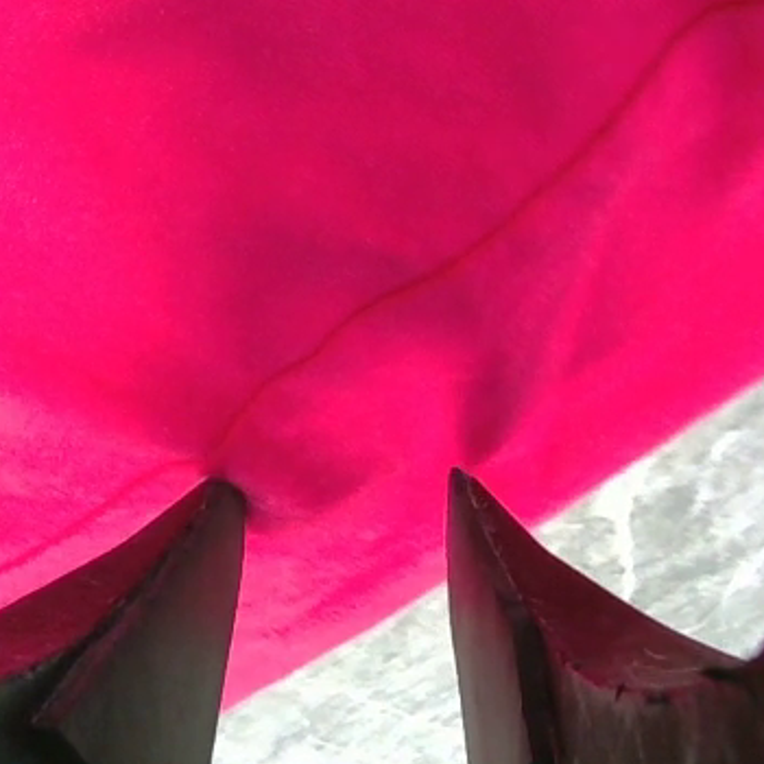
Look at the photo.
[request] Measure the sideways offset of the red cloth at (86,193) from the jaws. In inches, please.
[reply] left 1.3 inches
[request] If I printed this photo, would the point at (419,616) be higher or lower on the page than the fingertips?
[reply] lower
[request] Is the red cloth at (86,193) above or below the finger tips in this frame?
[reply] above
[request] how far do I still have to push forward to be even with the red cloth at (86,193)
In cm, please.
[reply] approx. 1.2 centimeters
